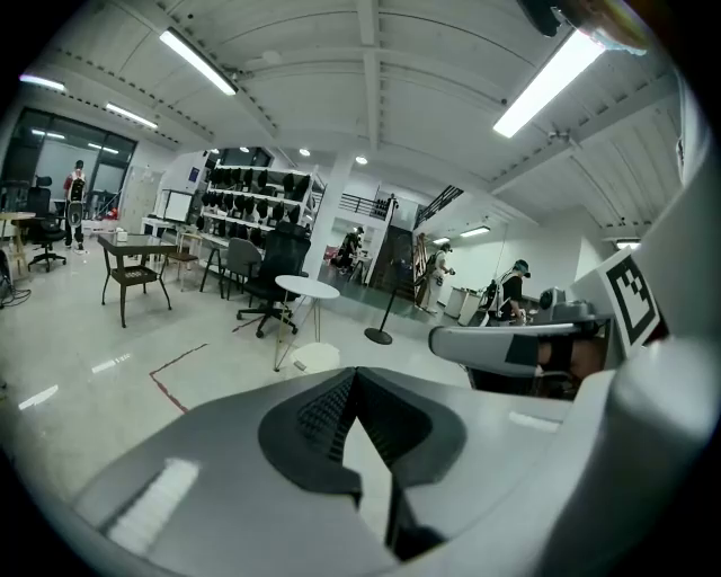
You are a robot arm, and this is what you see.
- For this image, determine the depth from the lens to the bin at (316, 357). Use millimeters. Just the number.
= 860
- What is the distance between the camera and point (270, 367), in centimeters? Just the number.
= 115.6
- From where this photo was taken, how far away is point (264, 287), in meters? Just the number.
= 1.480
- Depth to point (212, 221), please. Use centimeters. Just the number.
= 217.2
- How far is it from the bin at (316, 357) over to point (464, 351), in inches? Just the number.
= 34.9
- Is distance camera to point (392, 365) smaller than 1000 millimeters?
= nope
